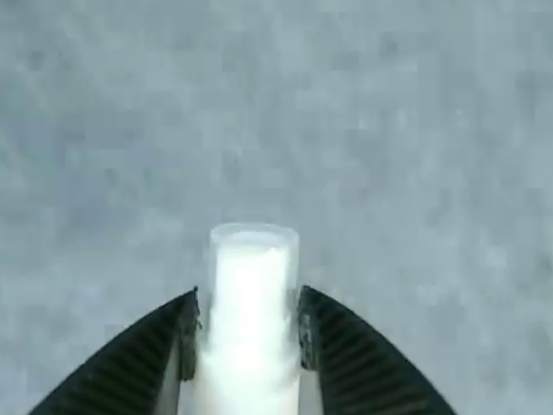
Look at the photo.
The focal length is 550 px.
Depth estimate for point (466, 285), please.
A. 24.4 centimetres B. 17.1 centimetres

B

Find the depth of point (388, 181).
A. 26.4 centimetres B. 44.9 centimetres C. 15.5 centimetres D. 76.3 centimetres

C

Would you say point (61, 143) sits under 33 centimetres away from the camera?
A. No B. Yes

B

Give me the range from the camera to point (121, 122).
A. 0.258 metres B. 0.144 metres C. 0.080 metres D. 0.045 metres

B

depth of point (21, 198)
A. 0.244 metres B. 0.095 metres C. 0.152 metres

C

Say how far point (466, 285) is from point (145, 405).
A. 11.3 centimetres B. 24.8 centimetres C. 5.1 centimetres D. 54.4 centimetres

A

